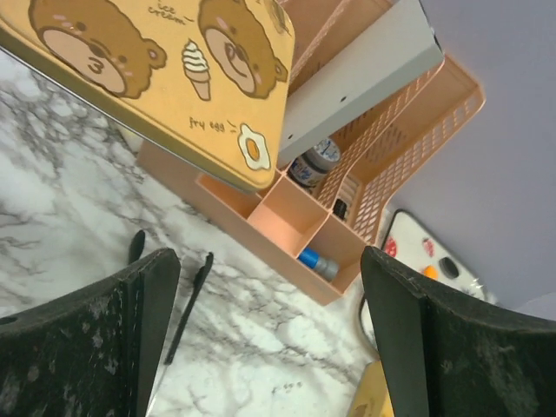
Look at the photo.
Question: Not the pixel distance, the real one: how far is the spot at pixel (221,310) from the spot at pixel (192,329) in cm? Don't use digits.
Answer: Four centimetres.

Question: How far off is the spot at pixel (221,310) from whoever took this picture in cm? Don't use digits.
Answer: Thirty-nine centimetres.

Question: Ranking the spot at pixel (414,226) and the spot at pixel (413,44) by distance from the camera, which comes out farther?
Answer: The spot at pixel (414,226).

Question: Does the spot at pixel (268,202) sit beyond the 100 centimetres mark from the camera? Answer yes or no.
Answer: No.

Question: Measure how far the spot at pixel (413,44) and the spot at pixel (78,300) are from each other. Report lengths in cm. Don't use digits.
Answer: Thirty-eight centimetres.

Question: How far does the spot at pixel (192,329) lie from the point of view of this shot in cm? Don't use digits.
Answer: Thirty-six centimetres.

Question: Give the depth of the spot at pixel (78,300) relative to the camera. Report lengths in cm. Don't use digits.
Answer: Nine centimetres.

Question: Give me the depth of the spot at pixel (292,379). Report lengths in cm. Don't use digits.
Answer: Thirty-nine centimetres.

